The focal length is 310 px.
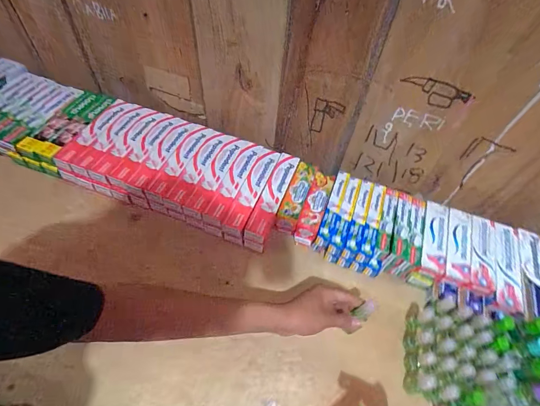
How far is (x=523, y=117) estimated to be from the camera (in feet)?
1.778

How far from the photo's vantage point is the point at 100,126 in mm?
741

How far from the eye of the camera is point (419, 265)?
585 mm

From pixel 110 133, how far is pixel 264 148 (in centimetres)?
36.5

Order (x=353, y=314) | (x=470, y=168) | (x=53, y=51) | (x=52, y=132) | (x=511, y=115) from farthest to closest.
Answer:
(x=53, y=51) > (x=52, y=132) > (x=470, y=168) > (x=511, y=115) > (x=353, y=314)

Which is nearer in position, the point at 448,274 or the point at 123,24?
the point at 448,274

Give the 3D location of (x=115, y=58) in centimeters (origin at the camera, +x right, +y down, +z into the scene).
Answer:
(-40.3, -37.6, 80.2)

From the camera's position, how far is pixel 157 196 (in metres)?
0.634

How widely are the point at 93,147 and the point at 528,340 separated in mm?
905

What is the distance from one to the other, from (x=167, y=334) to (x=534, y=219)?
2.564 feet

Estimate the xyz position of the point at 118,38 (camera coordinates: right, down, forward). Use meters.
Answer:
(-0.372, -0.404, 0.753)

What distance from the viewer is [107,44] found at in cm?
78.0

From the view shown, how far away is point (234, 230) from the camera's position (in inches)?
24.15

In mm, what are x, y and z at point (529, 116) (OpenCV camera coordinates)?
(454, -152, 538)

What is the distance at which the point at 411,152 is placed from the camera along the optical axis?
655 millimetres

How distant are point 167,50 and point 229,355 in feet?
2.185

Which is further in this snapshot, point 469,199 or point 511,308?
point 469,199

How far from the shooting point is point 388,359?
1.916ft

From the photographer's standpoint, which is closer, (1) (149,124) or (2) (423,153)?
(2) (423,153)

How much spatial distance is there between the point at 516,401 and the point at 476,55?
0.540 m

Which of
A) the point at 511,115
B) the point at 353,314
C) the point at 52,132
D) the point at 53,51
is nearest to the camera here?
the point at 353,314

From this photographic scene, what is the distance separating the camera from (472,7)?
461 millimetres

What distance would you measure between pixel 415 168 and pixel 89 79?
3.035 ft
